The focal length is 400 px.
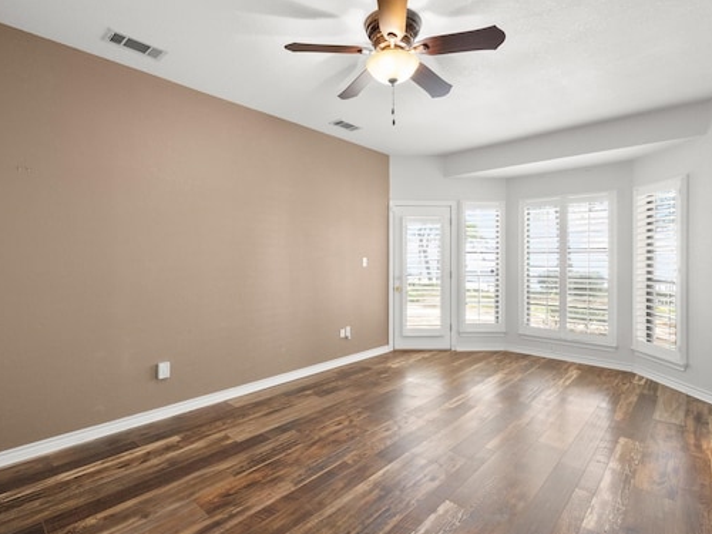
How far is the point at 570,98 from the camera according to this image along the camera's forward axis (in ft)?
11.9

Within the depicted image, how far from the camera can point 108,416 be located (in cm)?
312

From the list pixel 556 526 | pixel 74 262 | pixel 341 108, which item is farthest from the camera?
pixel 341 108

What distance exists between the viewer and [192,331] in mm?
3619

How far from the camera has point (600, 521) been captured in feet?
6.49

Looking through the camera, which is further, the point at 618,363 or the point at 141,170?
the point at 618,363

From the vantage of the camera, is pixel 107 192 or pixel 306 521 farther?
pixel 107 192

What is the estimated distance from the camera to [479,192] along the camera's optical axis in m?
5.69

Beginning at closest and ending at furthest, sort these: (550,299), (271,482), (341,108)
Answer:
1. (271,482)
2. (341,108)
3. (550,299)

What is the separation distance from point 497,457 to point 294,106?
11.4 ft

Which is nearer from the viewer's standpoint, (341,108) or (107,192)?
(107,192)

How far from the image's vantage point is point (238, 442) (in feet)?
9.68

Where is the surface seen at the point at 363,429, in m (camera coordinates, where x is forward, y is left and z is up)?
(3.11, -0.07, -1.25)

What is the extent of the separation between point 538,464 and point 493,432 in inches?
19.5

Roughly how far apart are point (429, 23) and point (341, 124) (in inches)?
80.8

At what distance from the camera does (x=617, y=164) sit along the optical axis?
4.71 metres

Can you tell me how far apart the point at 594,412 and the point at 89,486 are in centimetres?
372

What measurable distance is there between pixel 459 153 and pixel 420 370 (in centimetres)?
297

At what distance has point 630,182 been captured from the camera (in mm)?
4621

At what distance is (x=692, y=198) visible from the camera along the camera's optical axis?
3780 mm

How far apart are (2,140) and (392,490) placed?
10.7 ft

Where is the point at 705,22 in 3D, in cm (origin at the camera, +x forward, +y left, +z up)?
(244, -218, 152)

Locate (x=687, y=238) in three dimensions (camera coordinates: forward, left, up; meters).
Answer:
(3.84, -3.24, 0.28)
